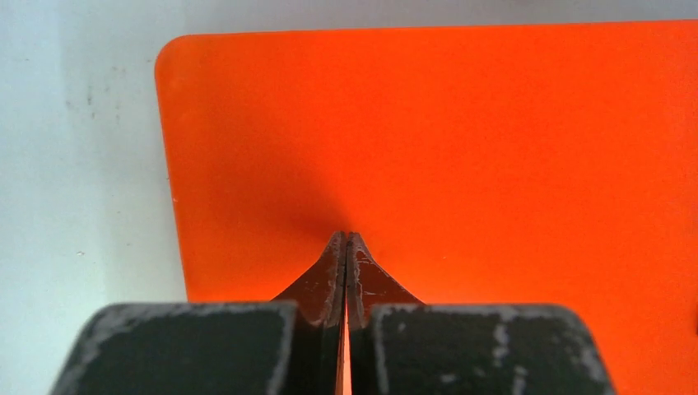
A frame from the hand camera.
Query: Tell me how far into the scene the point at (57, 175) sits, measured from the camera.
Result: 0.179m
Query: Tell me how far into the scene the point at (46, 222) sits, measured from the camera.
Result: 0.181m
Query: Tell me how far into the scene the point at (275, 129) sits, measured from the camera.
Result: 0.184m
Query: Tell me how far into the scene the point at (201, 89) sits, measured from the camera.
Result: 0.181m
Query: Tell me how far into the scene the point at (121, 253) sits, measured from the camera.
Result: 0.193m
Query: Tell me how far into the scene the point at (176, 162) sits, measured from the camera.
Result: 0.185m
